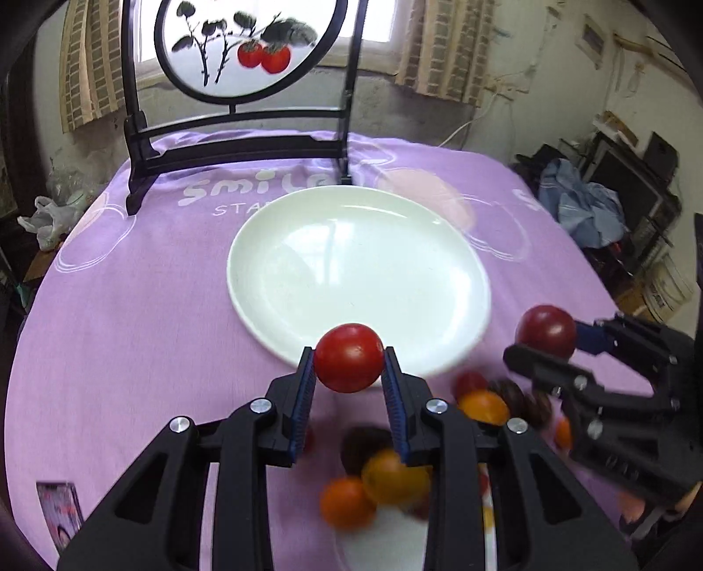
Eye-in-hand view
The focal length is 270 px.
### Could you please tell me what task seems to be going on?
The gripper seems to be moving a round red item to or from a plate.

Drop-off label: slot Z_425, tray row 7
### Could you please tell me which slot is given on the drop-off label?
Slot Z_425

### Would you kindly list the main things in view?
Grippers, plates, fruit-like items, tablecloth, decorative screen, curtains, plastic bag, blue cloth.

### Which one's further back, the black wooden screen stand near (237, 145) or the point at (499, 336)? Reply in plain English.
It would be the black wooden screen stand near (237, 145).

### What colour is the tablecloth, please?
The tablecloth is light purple.

